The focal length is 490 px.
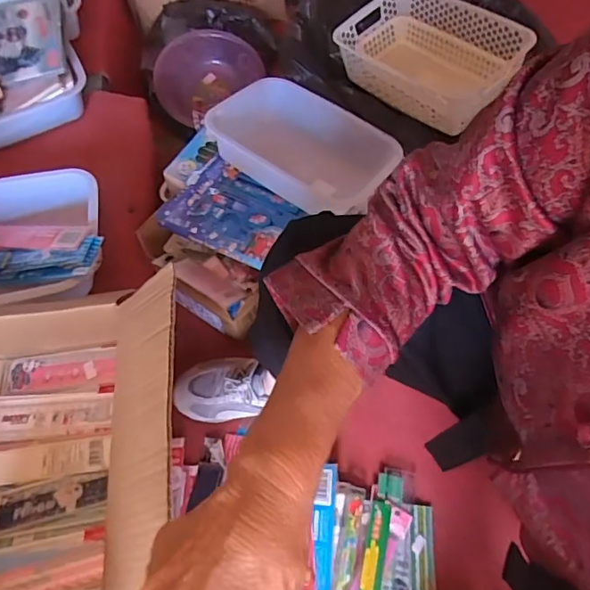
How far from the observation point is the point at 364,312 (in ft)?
0.97

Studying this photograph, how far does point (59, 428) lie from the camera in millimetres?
590

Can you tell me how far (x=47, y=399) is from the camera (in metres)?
0.60

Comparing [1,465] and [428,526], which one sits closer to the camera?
[1,465]

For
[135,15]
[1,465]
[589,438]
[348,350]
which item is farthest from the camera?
[135,15]

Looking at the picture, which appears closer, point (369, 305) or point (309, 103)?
point (369, 305)

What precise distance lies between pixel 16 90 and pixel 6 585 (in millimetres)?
726

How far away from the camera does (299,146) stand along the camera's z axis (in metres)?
0.82

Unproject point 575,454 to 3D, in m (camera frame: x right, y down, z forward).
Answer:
(0.139, 0.078, 0.255)

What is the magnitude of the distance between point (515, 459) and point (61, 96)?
84.9 cm

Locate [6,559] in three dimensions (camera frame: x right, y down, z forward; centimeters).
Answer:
(-29.4, 26.7, 52.6)

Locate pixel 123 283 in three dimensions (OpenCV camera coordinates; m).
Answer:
(-0.296, -0.021, 0.848)

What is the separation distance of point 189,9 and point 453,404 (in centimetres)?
113.1

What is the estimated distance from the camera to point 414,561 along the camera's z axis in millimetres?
688

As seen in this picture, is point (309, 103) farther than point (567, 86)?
Yes

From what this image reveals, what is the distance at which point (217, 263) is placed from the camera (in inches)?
30.64

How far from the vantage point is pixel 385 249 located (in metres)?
0.31

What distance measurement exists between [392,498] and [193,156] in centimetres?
63.8

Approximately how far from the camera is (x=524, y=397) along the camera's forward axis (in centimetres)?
29.6

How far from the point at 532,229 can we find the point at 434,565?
582mm

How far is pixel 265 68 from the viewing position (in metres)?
1.09

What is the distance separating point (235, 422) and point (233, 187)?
37.3 centimetres

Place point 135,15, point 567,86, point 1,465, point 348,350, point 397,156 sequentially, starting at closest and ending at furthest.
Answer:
point 567,86
point 348,350
point 1,465
point 397,156
point 135,15
